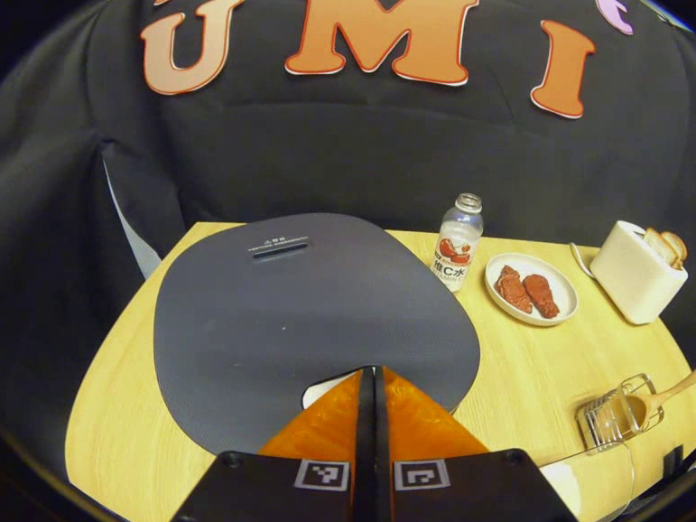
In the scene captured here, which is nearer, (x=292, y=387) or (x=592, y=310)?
(x=292, y=387)

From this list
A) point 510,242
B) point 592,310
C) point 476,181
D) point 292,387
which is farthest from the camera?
point 510,242

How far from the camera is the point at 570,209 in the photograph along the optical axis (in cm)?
58.5

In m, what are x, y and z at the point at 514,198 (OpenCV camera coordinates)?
(0.396, -0.172, 0.593)

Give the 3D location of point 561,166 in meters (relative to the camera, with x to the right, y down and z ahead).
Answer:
(0.506, -0.259, 0.513)

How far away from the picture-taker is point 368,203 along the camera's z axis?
648 millimetres

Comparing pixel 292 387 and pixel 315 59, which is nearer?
pixel 292 387

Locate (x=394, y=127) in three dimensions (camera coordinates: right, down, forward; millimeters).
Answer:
(88, -302, 513)

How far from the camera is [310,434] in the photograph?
8.3 centimetres

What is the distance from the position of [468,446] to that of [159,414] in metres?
0.359

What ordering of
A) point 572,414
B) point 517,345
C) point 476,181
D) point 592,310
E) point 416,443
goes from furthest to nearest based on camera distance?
point 476,181 → point 592,310 → point 517,345 → point 572,414 → point 416,443

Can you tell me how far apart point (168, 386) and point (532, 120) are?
2.394 ft

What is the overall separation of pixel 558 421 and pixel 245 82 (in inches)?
33.23

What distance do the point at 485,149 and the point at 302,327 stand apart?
57.0 cm

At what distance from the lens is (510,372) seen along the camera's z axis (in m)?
0.321

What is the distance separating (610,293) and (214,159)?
979mm

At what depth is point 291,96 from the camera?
0.483m

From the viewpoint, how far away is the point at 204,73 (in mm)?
444

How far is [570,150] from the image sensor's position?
47.9cm

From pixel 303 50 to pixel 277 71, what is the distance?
2.89 inches

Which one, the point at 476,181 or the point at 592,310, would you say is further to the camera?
the point at 476,181

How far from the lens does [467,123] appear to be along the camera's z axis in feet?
1.595

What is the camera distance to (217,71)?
442 mm
